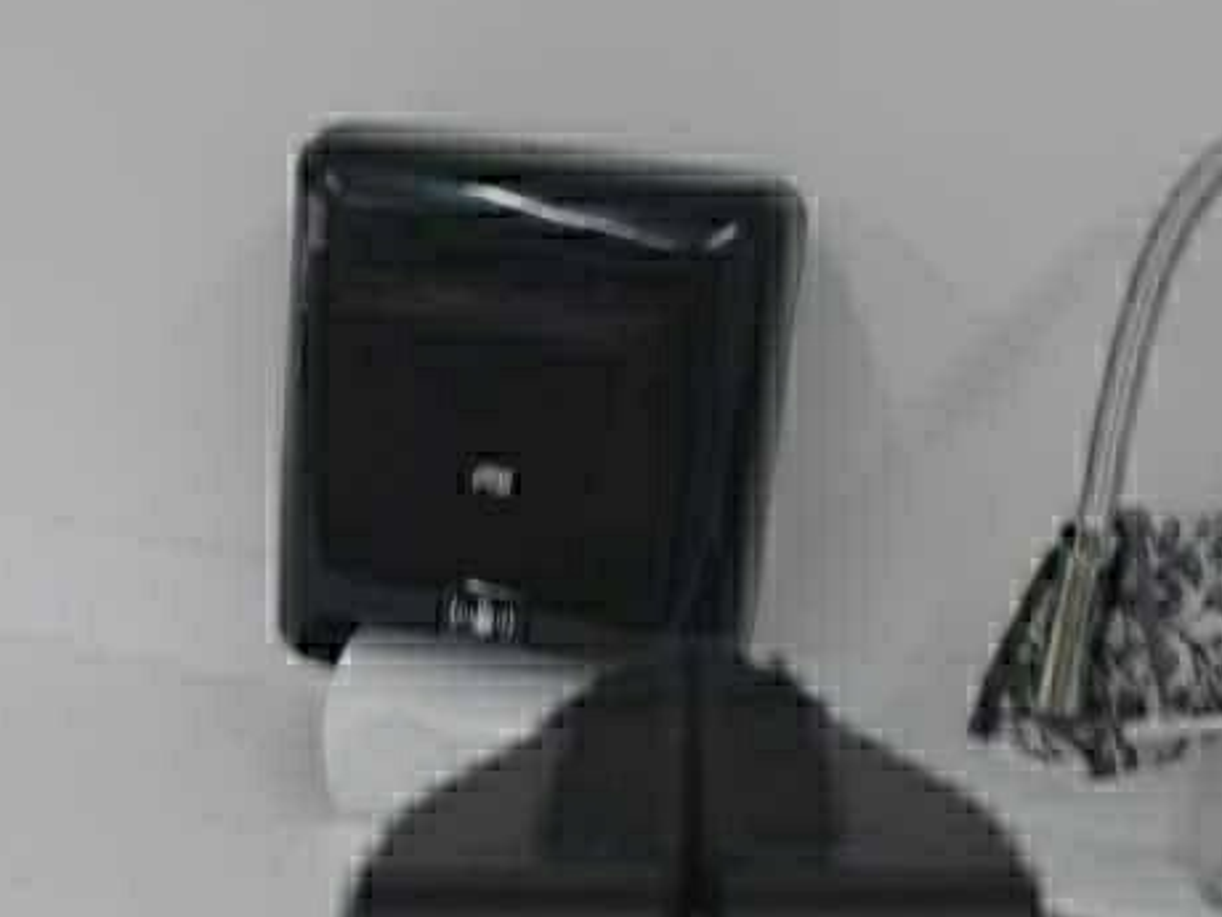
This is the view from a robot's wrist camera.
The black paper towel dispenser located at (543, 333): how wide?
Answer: Around 0.290 m.
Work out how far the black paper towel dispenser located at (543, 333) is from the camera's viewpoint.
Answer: Around 1.008 m.
